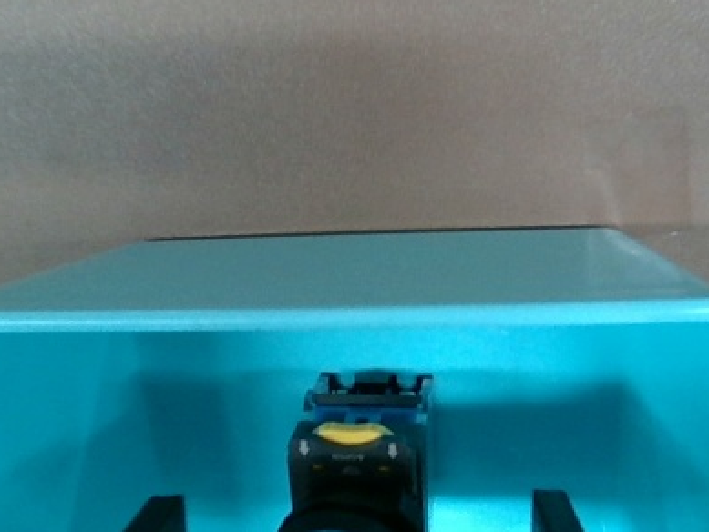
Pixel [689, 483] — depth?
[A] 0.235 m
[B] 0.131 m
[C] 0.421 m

B

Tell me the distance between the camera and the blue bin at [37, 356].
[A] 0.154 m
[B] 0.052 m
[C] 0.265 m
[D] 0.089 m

A

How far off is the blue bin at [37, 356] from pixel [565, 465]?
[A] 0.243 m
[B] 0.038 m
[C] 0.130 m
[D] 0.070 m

C

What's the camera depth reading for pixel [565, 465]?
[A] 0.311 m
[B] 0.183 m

B

